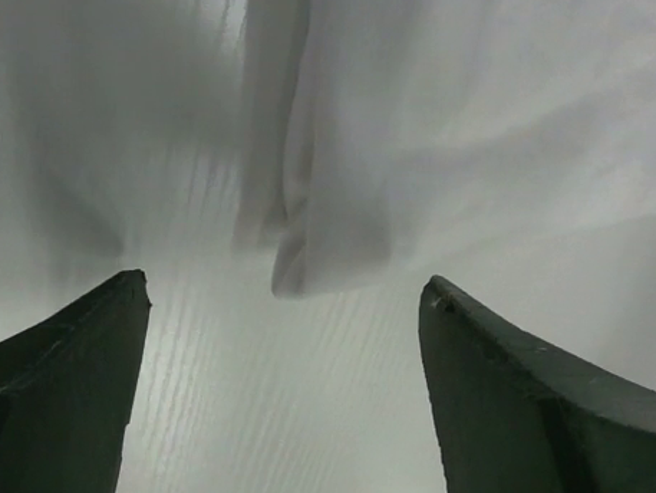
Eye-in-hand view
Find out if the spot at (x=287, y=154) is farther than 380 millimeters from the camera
no

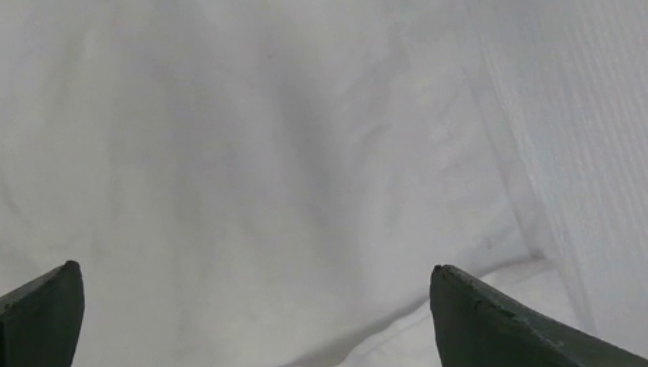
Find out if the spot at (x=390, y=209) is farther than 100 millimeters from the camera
yes

